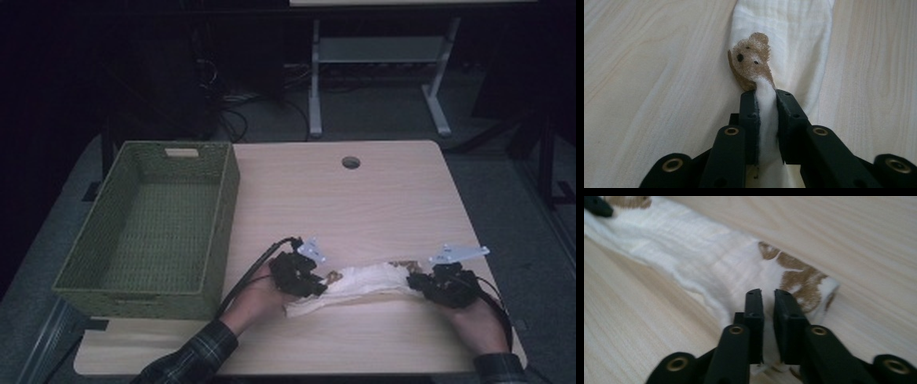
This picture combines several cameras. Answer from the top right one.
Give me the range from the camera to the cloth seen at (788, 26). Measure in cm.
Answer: about 12.8 cm
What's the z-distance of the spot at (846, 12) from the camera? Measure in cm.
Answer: about 15.5 cm
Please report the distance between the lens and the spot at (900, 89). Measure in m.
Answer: about 0.135 m
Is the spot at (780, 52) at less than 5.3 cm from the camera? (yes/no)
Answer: no
